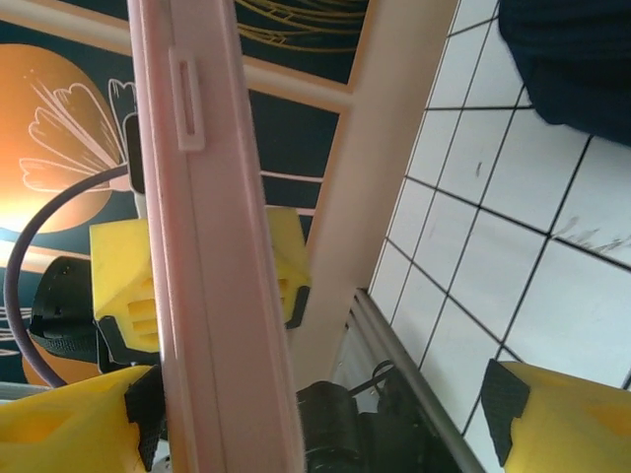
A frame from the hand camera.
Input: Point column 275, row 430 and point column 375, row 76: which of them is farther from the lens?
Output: Point column 375, row 76, by depth.
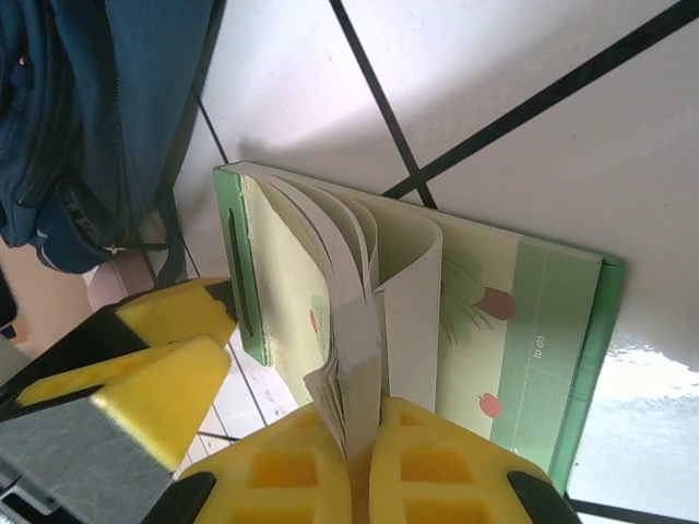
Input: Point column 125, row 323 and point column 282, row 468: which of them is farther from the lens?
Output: Point column 125, row 323, by depth.
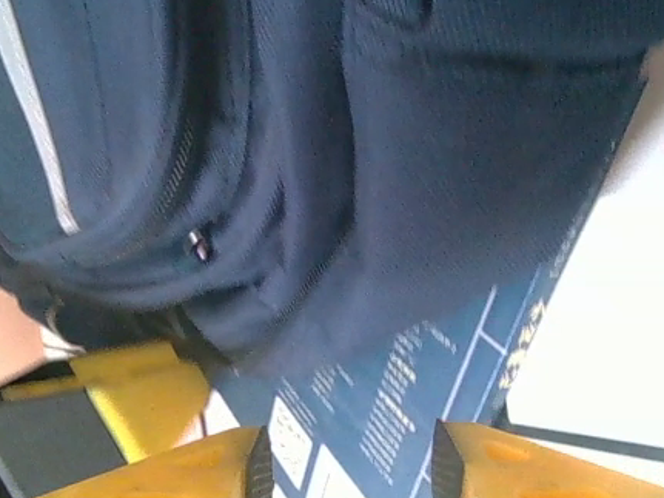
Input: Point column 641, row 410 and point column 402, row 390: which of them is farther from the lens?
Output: Point column 402, row 390, by depth.
